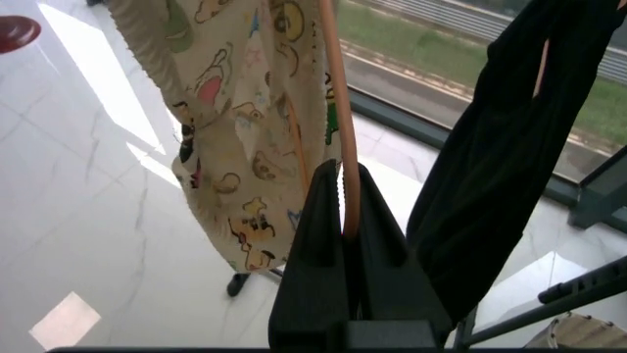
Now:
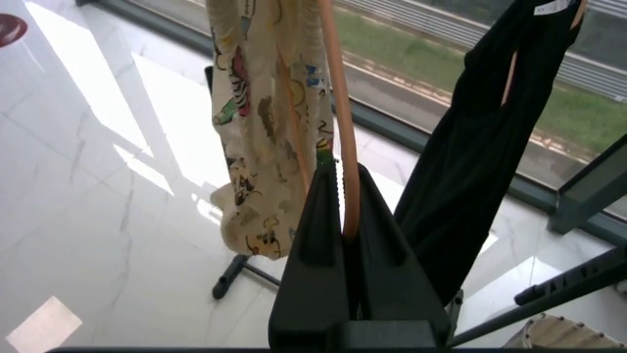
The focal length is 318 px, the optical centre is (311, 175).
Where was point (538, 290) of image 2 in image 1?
[564, 288]
